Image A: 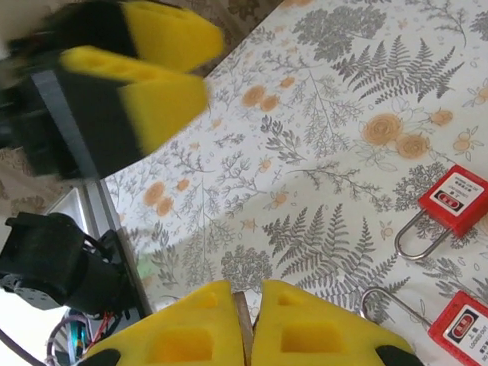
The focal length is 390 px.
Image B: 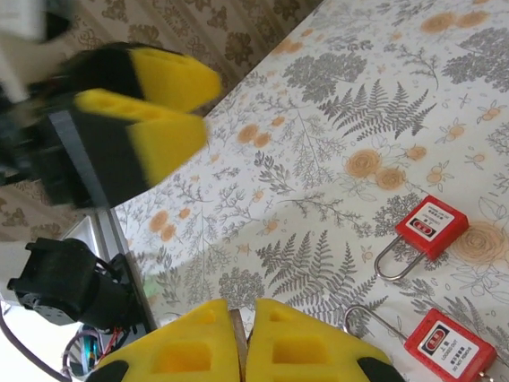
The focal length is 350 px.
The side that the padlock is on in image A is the right.
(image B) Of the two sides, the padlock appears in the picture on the right.
